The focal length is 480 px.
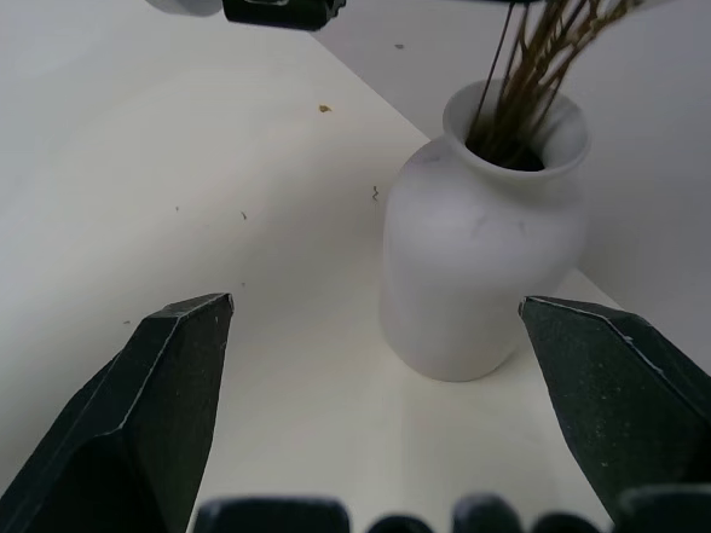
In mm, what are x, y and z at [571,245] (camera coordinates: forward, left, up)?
(186, -83, 8)

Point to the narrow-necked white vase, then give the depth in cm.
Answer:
(480,265), 17.7 cm

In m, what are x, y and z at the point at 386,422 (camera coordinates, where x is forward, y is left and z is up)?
(0.247, -0.016, -0.080)

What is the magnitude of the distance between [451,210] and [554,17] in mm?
67

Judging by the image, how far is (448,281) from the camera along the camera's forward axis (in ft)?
0.62

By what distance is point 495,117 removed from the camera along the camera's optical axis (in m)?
0.17

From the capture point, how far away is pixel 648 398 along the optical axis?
6.8cm

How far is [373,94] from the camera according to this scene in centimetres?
39.0

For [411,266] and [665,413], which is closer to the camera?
[665,413]

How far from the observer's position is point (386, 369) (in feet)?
0.86

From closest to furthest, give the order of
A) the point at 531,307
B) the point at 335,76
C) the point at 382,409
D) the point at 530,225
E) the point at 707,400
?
1. the point at 707,400
2. the point at 531,307
3. the point at 530,225
4. the point at 382,409
5. the point at 335,76

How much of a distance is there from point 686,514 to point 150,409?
0.06 meters

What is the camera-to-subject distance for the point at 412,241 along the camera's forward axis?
0.630 ft

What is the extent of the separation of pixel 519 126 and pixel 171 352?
14.9 cm

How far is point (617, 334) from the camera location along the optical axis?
74 mm

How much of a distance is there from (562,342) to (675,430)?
27 millimetres

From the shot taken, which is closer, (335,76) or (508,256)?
(508,256)

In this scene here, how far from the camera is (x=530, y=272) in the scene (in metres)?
0.18
